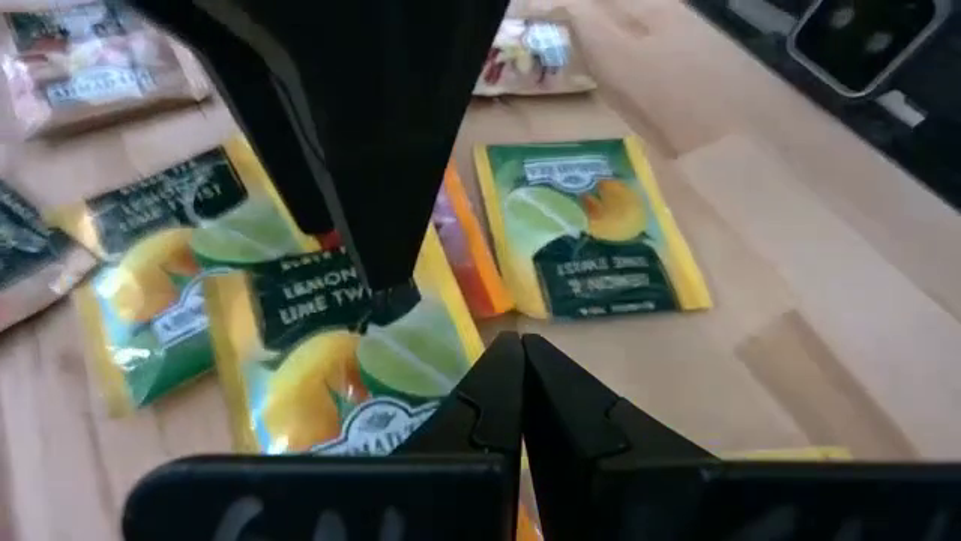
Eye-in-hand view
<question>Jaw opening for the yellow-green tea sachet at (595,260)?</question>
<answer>6.5 cm</answer>
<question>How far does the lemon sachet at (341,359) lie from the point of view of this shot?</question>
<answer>12.4 cm</answer>
